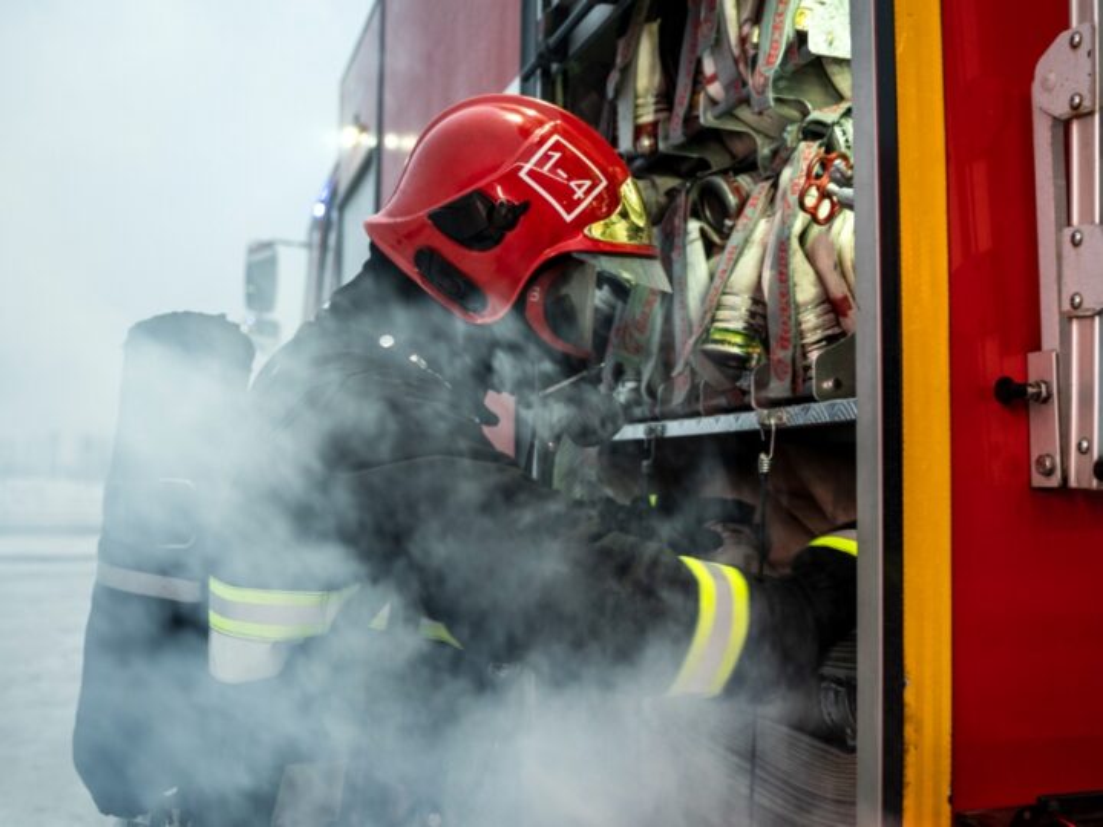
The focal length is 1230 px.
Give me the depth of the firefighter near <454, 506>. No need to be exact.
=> 1.2 metres.
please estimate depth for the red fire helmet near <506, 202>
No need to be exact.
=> 1.5 metres.
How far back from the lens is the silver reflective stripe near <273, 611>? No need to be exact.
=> 1.3 metres.
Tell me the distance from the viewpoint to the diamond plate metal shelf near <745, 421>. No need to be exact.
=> 1.6 metres.
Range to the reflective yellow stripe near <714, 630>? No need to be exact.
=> 1.2 metres.
